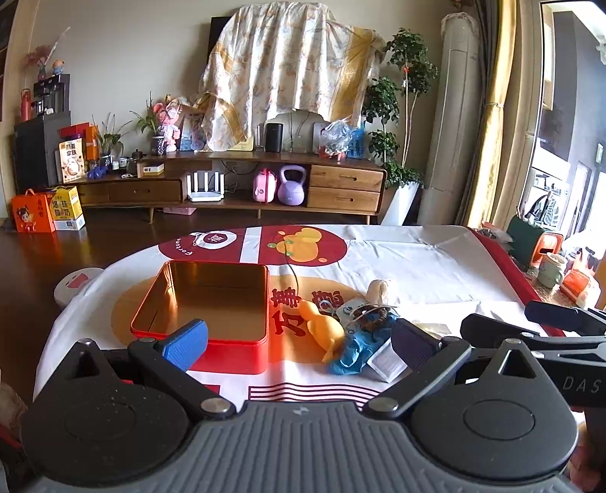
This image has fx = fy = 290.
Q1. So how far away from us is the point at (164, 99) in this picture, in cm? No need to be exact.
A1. That's 170 cm.

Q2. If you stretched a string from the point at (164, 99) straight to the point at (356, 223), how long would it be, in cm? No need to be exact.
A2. Close to 171 cm.

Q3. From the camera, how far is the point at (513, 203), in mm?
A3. The depth is 1597 mm.

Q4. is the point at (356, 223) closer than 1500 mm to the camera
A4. No

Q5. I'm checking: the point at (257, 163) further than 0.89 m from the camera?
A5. Yes

